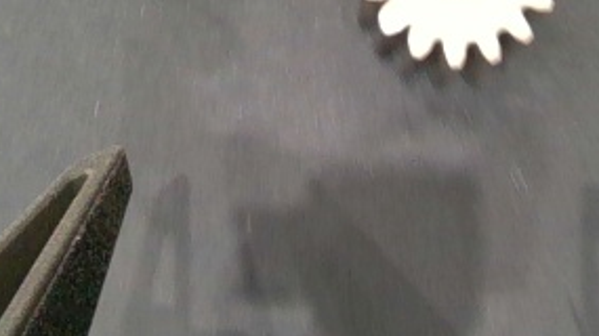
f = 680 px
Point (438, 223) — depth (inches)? 6.6 in
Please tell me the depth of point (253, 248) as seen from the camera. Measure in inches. 6.7 in
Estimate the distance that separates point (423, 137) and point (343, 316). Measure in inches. 1.9 in
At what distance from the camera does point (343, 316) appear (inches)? 6.6 in
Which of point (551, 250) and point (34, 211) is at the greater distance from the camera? point (551, 250)
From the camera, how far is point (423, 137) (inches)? 6.7 in
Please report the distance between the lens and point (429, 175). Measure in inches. 6.6 in
